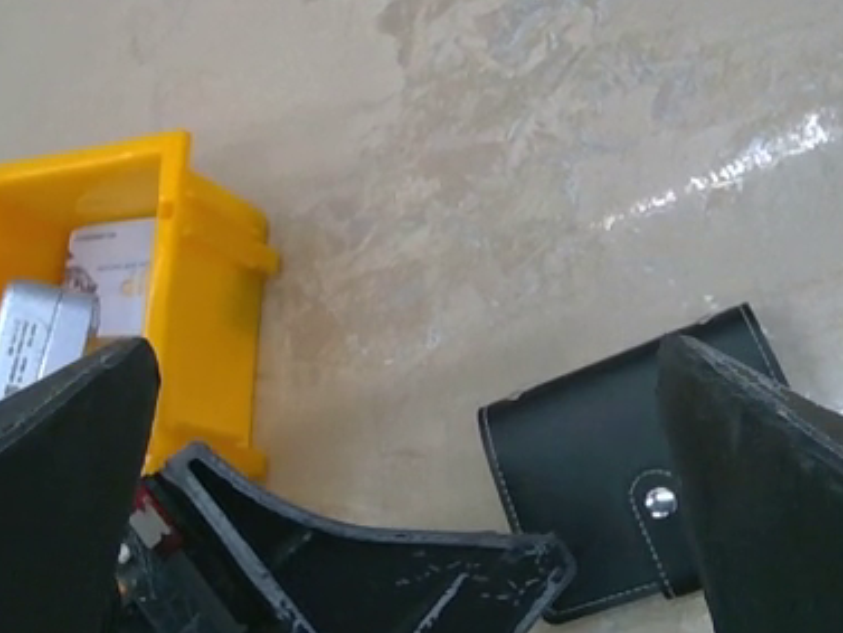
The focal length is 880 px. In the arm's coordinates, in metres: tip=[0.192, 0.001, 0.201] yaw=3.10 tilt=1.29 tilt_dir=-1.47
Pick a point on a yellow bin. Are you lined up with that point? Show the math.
Yellow bin: pixel (215, 260)
Going straight down, the gripper lands at: (623, 478)
Offset right in the image ≈ -0.156 m
Offset up in the image ≈ 0.093 m
Image right, in the arm's axes = (cos(yaw), sin(yaw)) = (cos(3.10), sin(3.10)) = (-0.999, 0.042)
Image up, in the arm's axes = (-sin(yaw), cos(yaw)) = (-0.042, -0.999)
Move = offset right × image right + offset up × image up = -0.156 × (-0.999, 0.042) + 0.093 × (-0.042, -0.999) = (0.152, -0.099) m
Goal = tip + move = (0.192, 0.001) + (0.152, -0.099) = (0.344, -0.098) m
Length of the move = √(0.152² + (-0.099)²) = 0.181 m
Lined up (within 0.02 m)? 0.181 ≥ 0.02, so no
